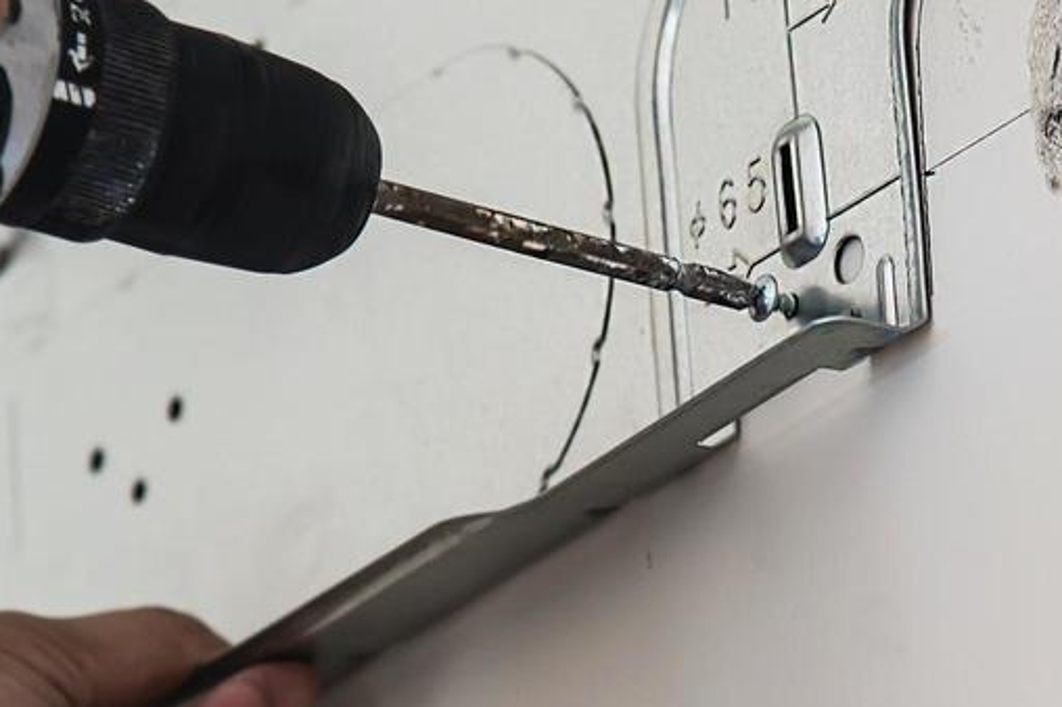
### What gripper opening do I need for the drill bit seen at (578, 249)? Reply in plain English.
Around 0.6 cm, I'd say.

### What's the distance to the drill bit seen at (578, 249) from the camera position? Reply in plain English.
66.4 cm or so.

